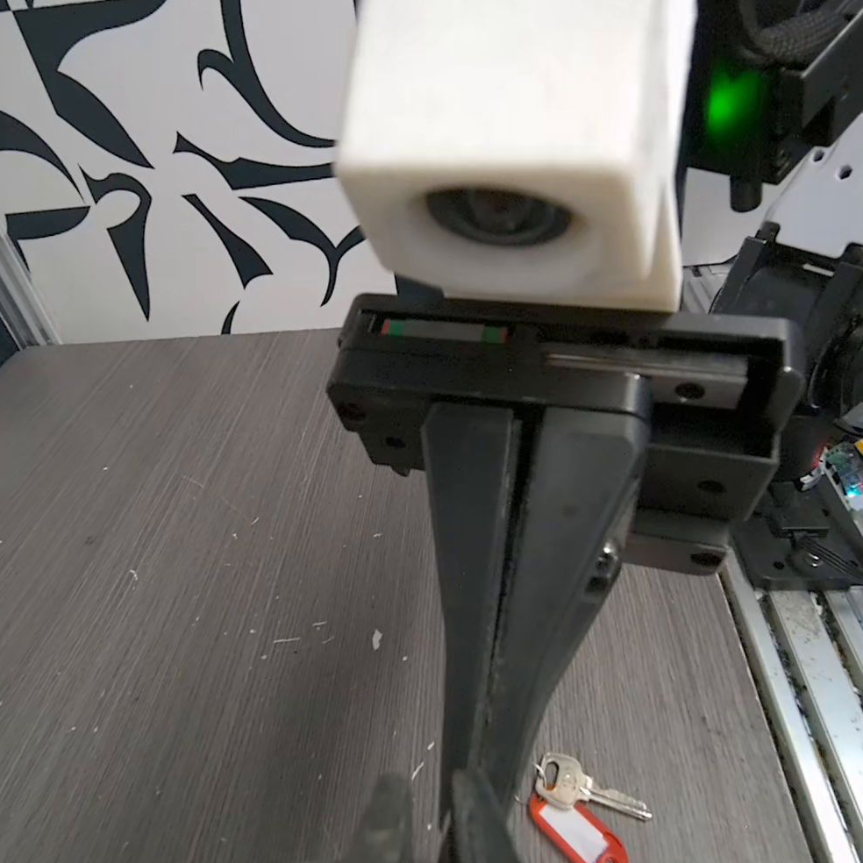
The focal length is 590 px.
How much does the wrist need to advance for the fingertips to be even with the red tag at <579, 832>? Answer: Around 0.11 m to go.
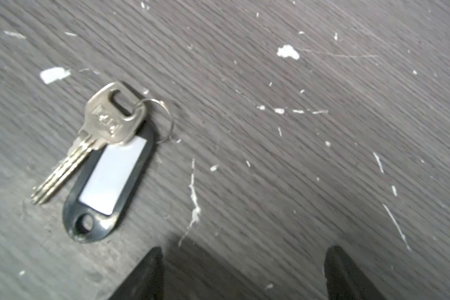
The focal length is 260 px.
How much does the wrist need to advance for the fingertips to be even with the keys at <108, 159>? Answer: Around 0.02 m to go.
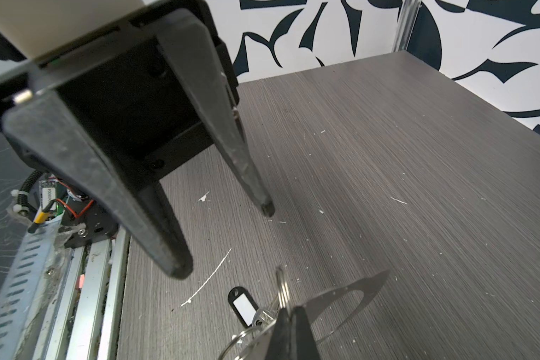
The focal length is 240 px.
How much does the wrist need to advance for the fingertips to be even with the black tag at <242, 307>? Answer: Around 0.11 m to go.
